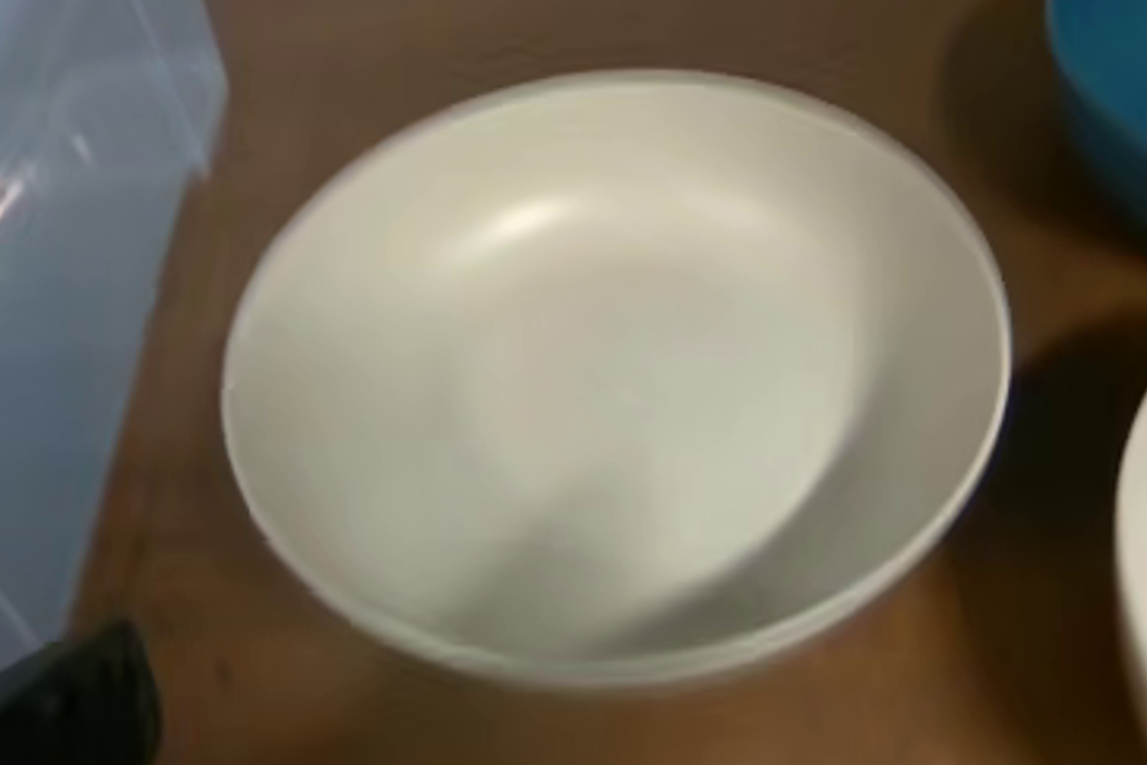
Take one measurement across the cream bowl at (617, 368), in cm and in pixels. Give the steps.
Actual size ≈ 19.4 cm
Opposite edges: (222, 379), (1009, 379)
Apparent size = 1009 - 222 = 787 px
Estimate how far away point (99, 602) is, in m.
0.276
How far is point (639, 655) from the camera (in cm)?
25.7
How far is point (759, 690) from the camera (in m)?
0.249
